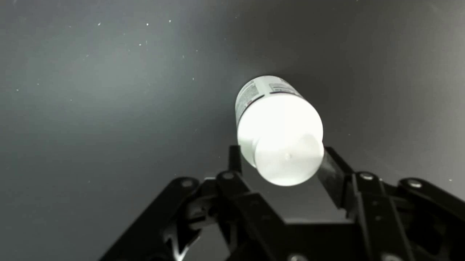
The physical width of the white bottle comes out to 5.1 centimetres.
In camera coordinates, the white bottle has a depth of 14.8 centimetres.
